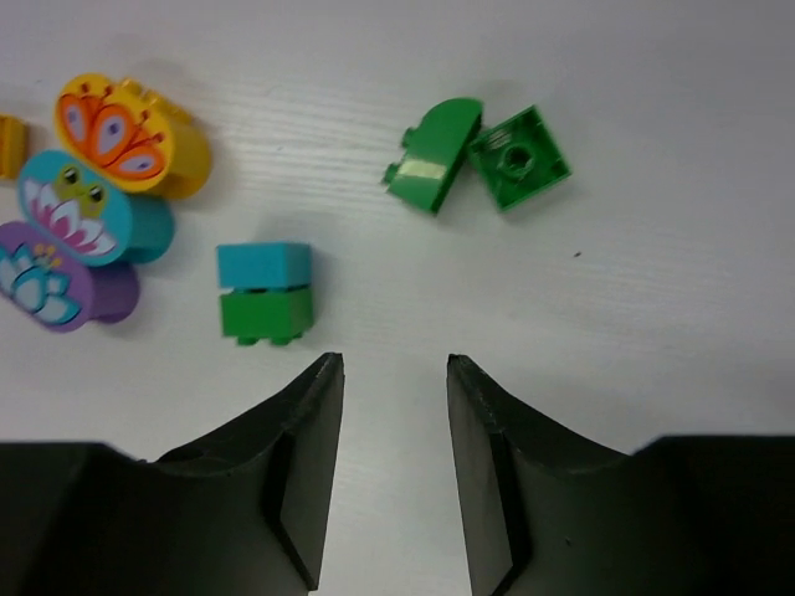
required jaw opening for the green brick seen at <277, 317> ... 0.8 in
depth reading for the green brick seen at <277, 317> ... 8.2 in
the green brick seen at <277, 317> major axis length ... 1.6 in
